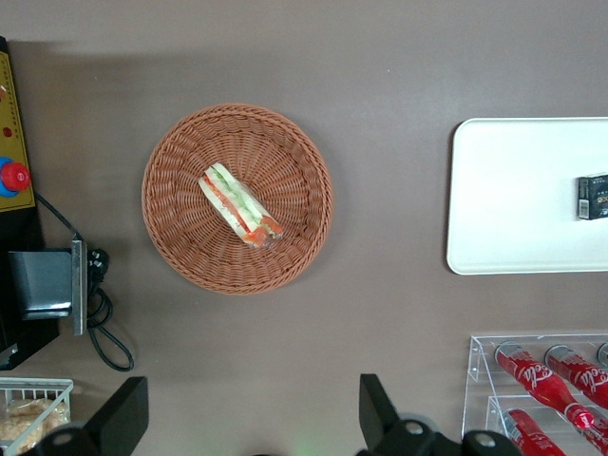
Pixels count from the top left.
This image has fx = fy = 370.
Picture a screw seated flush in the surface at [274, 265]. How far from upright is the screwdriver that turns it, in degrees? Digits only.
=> 43
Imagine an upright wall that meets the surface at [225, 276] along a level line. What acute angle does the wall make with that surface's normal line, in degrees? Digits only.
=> 47
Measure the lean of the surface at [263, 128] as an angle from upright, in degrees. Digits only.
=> 30
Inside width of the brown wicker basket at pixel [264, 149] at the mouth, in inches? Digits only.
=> 10.9
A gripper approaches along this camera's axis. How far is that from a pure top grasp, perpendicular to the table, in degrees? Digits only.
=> 10
